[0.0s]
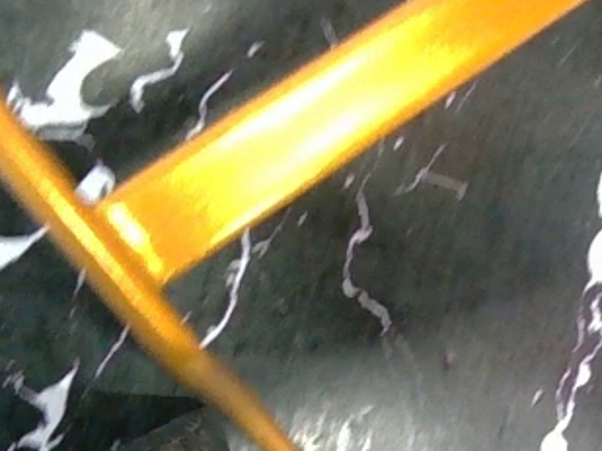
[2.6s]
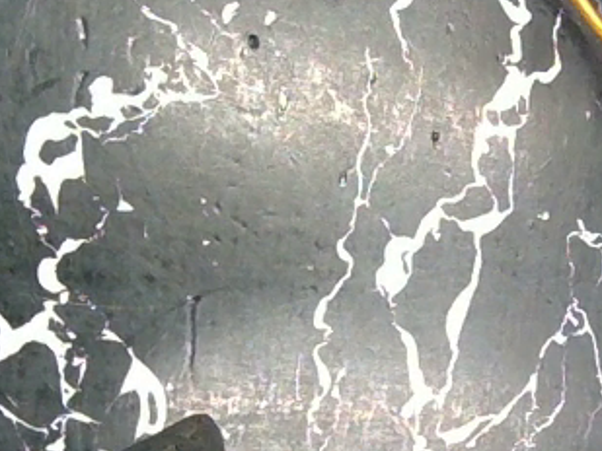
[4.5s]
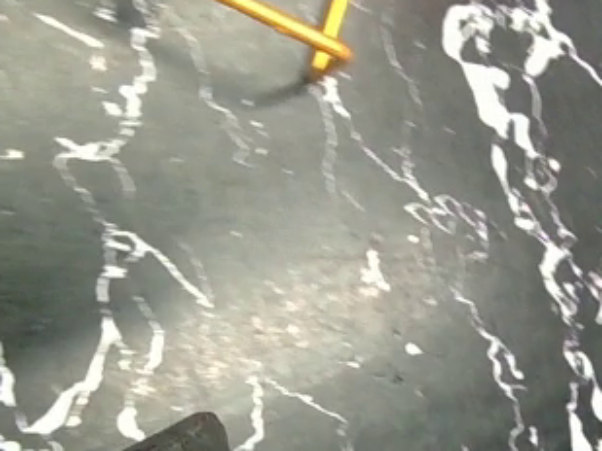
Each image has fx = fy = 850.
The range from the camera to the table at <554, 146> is 34 centimetres.
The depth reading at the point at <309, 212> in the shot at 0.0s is 15 centimetres.
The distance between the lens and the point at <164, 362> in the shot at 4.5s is 30 centimetres.
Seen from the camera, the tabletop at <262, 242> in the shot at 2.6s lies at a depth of 27 centimetres.
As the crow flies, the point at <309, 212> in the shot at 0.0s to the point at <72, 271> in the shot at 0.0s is 4 centimetres.
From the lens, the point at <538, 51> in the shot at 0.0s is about 16 centimetres away.
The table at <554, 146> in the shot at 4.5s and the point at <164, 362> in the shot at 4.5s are 18 centimetres apart.
